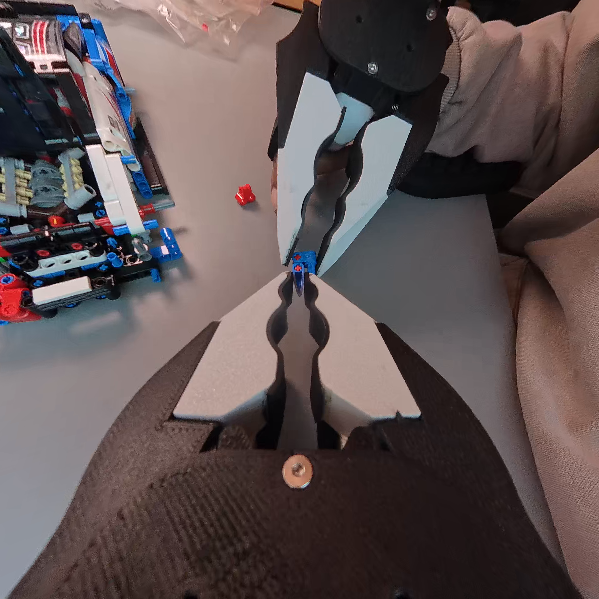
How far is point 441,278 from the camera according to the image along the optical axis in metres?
0.212

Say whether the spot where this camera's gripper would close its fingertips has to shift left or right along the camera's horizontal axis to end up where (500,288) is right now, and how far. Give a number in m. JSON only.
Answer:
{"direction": "right", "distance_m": 0.174}

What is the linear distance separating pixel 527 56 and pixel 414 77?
0.532 feet

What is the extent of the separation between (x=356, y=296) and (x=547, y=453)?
14.2cm

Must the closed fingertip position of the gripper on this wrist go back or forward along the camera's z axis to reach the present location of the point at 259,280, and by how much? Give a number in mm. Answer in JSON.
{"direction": "forward", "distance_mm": 31}

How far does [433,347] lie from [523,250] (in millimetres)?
159

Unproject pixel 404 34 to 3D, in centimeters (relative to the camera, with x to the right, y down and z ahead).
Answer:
(5.6, -14.1, 13.3)

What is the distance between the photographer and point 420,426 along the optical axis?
0.062 m

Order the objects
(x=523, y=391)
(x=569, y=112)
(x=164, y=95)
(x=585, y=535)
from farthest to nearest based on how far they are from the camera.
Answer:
(x=164, y=95), (x=569, y=112), (x=523, y=391), (x=585, y=535)

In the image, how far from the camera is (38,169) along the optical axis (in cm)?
15.4

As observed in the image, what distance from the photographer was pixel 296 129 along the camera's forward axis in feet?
0.447

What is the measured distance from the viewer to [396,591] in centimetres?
3.7

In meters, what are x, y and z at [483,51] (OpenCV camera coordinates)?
(0.141, -0.190, 0.193)

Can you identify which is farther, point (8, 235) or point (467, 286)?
point (467, 286)

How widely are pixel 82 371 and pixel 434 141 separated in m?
0.331

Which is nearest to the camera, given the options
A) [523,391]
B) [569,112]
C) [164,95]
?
[523,391]

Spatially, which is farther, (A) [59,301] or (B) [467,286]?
(B) [467,286]

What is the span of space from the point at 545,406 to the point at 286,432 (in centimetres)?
15.6

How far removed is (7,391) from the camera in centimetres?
13.0

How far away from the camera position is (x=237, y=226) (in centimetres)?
20.3

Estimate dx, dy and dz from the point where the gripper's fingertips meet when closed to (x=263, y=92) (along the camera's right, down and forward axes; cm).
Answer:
(-4.3, -23.0, 14.4)

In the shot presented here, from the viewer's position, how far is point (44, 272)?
0.470 ft

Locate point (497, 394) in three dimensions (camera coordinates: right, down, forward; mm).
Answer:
(136, 65, 173)

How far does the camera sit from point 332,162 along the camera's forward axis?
0.207m

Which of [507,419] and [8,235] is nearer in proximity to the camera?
[8,235]

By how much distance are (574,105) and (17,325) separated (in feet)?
1.421

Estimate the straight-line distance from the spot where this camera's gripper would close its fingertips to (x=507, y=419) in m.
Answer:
0.167
